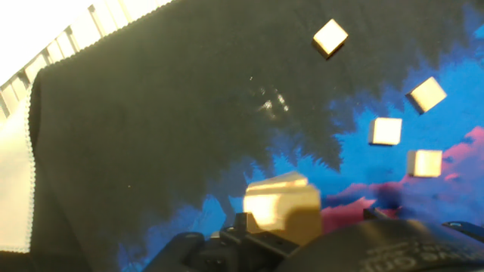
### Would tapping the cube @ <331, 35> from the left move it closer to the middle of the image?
No.

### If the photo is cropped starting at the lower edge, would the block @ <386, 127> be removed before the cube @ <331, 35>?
Yes.

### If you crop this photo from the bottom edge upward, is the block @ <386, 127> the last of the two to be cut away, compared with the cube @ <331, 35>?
No.

